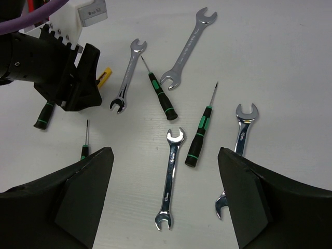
Operator: Test item: indicate whether the screwdriver at pixel column 200, row 134 is located left or right of the gripper. Use a full sentence.
Robot: Relative to the end effector, the screwdriver at pixel column 200, row 134 falls on the right.
Operator: How far should the end effector advance along its axis to be level with the small wrench at pixel column 171, row 177? Use a full sentence.
Robot: Along the tool axis, the small wrench at pixel column 171, row 177 sits beyond the tool tip by 2.2 in.
Operator: how much to nudge the hand left or right for the small wrench at pixel column 171, row 177
Use a full sentence.
Robot: To be in line with the small wrench at pixel column 171, row 177, the fingertips should slide 0.4 in to the right.
Operator: Is the gripper going to be short of the screwdriver at pixel column 200, row 134 even after moving 6 in in the direction it points? (Y/N)
Robot: N.
